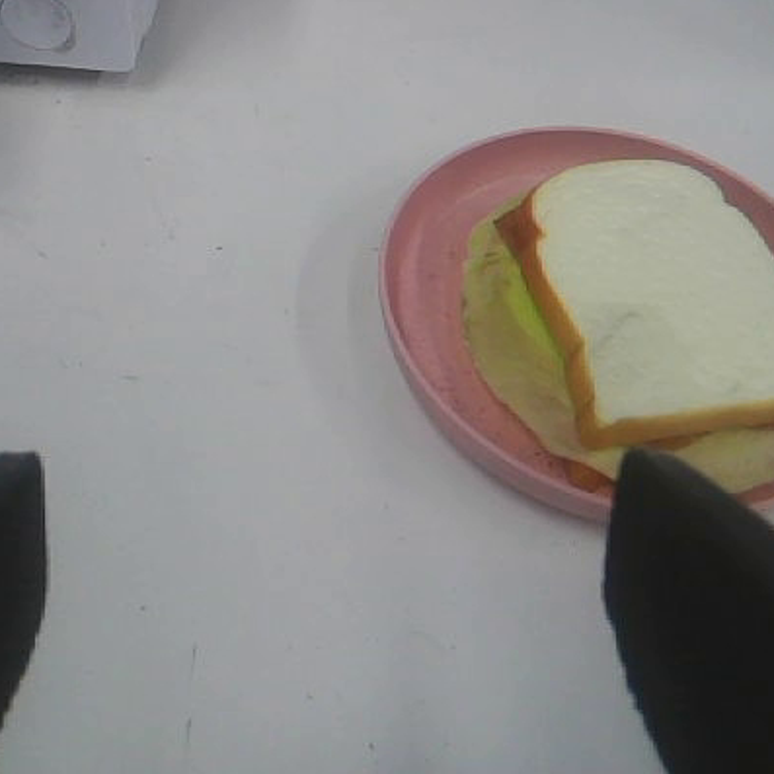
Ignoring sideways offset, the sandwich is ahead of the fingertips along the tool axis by twenty-five centimetres.
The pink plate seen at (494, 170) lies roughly thirty-eight centimetres from the fingertips.
